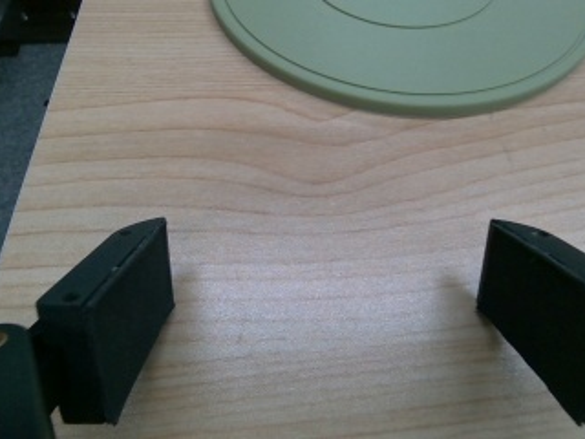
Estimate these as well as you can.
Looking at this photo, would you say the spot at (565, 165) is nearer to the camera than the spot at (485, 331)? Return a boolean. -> false
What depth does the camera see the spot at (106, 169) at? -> 11.9 cm
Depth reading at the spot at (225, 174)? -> 11.9 cm
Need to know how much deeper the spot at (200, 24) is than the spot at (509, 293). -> 7.2 cm
